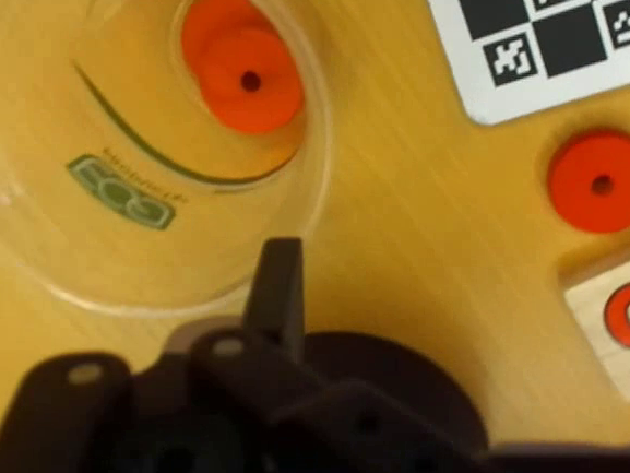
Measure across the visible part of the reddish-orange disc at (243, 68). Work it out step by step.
Real size ≈ 3.6 cm
Edges: (229, 30), (267, 131)
Size in pixels = √((267 − 229)² + (131 − 30)²) = 108 px
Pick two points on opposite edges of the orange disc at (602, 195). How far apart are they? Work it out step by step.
Real size ≈ 3.6 cm
Edges: (602, 131), (602, 232)
Size in pixels = 232 − 131 = 101 px
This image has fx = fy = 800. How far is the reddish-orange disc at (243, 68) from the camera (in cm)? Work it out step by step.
Depth = focal length × real size / size in pixels = 800 × 3.6 / 108 = 26.7 cm
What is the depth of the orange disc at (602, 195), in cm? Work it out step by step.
Depth = focal length × real size / size in pixels = 800 × 3.6 / 101 = 28.5 cm
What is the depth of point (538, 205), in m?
0.29
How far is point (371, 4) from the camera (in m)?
0.28
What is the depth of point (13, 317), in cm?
33.5
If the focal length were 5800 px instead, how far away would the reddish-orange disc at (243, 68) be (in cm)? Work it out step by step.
Depth = focal length × real size / size in pixels = 5800 × 3.6 / 108 = 193.3 cm
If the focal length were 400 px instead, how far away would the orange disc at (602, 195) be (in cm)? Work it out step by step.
Depth = focal length × real size / size in pixels = 400 × 3.6 / 101 = 14.3 cm
